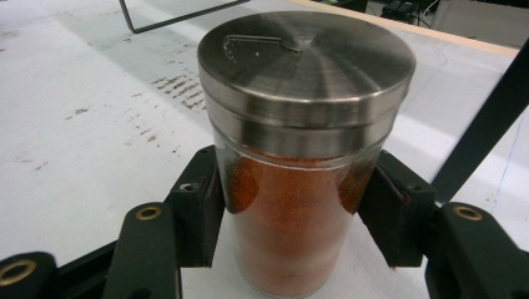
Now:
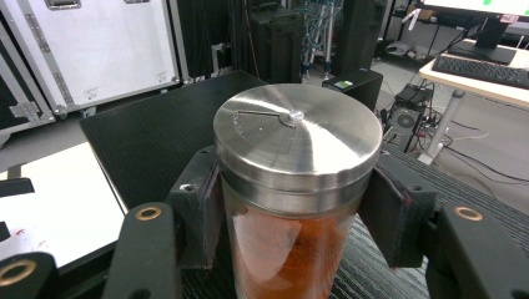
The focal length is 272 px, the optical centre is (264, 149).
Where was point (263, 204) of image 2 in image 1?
moved
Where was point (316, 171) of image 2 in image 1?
moved
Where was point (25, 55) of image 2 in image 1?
out of view
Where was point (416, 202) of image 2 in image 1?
on the gripper
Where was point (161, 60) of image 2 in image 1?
out of view
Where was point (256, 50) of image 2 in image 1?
out of view
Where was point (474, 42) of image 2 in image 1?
out of view
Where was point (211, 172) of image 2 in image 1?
on the gripper
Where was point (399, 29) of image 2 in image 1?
out of view
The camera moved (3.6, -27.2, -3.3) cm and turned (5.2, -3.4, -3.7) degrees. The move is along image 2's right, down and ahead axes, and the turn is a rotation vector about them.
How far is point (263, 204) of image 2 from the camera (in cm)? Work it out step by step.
In image 1: it moved, so can't triangulate
Depth ≈ 6.4 cm
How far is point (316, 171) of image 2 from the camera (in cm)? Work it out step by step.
In image 1: it moved, so can't triangulate
Depth ≈ 5.8 cm
